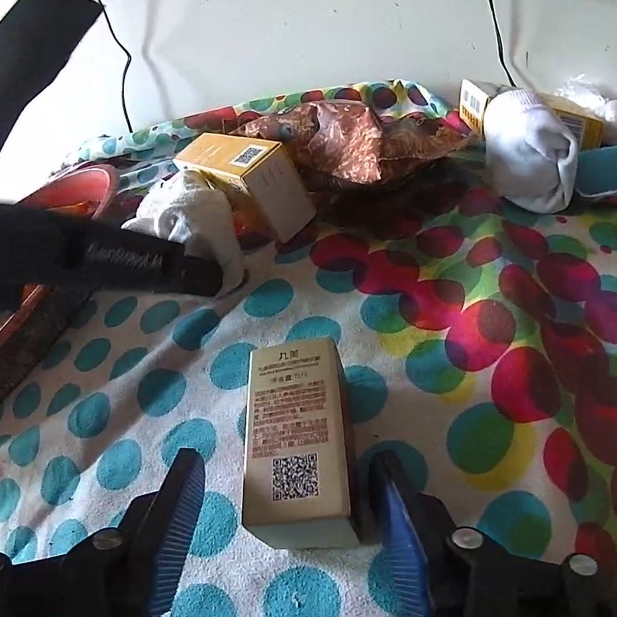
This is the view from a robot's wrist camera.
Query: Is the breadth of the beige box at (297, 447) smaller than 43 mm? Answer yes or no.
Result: yes
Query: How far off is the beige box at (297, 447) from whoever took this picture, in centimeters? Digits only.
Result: 11.2
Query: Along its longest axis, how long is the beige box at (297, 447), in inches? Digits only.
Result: 2.6
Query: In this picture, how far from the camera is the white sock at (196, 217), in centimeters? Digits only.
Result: 16.9
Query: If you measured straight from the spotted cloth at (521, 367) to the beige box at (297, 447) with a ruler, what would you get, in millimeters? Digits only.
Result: 85
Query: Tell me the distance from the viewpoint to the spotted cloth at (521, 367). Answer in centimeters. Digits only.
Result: 12.9
